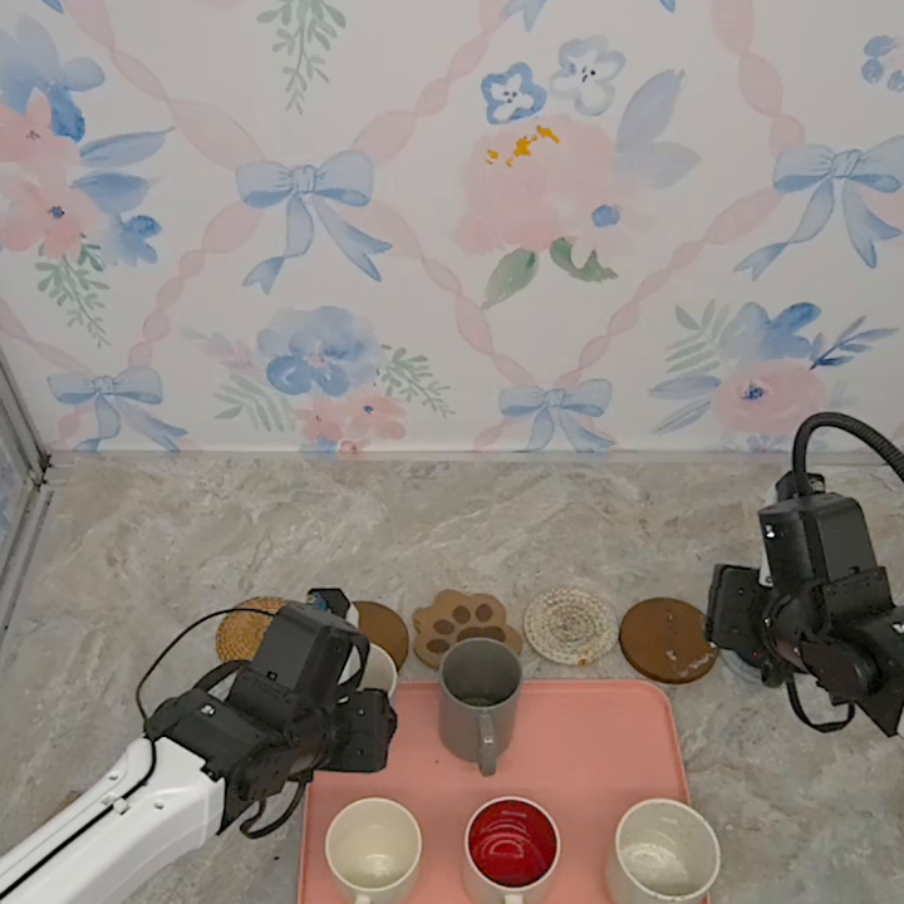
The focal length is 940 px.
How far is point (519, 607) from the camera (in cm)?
108.1
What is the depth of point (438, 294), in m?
1.08
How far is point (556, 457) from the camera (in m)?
1.26
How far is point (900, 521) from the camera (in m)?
1.17
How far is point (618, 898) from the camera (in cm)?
84.2
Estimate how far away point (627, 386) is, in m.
1.19
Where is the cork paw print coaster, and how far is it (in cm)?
(441, 624), 106.3 cm
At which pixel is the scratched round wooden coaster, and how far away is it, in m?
(664, 638), 1.050 m
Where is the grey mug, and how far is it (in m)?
(481, 678), 0.909 m
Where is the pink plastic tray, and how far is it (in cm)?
(586, 753), 95.9 cm
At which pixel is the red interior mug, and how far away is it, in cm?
(514, 844), 88.3 cm
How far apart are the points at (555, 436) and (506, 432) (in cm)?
6.7
